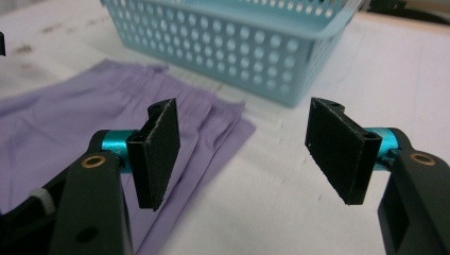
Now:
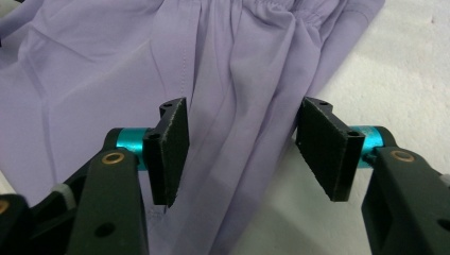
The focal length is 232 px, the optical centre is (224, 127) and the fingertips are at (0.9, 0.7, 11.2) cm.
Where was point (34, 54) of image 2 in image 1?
[17, 137]
